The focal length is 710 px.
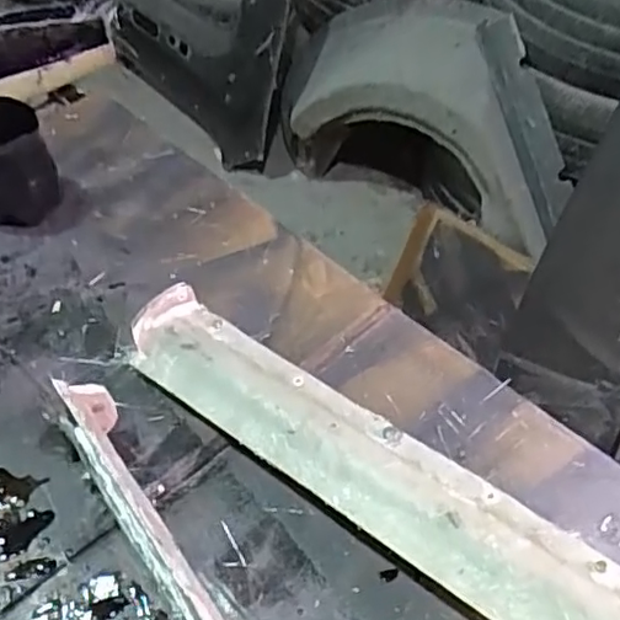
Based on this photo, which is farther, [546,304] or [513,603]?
[546,304]

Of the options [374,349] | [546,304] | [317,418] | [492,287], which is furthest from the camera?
[492,287]

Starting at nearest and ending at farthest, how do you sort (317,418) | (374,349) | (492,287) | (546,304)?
(317,418) → (374,349) → (546,304) → (492,287)

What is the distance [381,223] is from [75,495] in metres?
1.44

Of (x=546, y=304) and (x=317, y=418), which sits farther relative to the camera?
(x=546, y=304)

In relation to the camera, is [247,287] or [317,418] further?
[247,287]

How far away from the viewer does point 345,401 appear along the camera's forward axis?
0.71m

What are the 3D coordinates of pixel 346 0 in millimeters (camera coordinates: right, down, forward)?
(97, -825, 1935)

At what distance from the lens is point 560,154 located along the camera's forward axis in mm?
1542

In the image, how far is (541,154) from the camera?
5.027 feet

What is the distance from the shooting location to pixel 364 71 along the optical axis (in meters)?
1.74

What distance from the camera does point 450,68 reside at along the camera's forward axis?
1606 mm

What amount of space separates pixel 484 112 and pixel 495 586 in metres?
1.23

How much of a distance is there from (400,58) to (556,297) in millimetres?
763

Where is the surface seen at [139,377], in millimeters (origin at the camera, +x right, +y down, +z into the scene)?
(-176, 70, 732)

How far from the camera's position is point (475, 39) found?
5.238 feet

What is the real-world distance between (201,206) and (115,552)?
462mm

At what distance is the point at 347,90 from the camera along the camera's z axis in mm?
1737

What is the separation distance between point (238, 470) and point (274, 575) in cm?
11.1

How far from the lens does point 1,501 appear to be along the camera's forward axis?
63.8cm

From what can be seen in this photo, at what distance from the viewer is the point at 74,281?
83.2 centimetres

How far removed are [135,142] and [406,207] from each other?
3.713ft

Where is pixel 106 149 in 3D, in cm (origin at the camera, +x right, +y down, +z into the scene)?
(-28.1, -22.1, 99.0)
